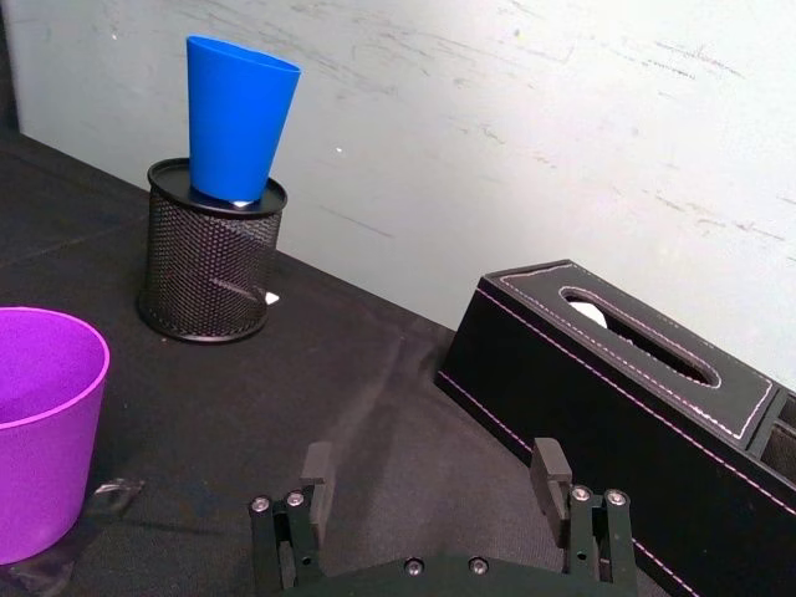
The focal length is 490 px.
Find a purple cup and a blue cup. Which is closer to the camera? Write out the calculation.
Purple cup: at (54, 355), depth ≈ 19.0 cm
Blue cup: at (241, 87), depth ≈ 25.7 cm
Comparison: 19.0 < 25.7
Closer: purple cup
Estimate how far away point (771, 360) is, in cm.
60.2
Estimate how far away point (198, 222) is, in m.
0.281
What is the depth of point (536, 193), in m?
0.625
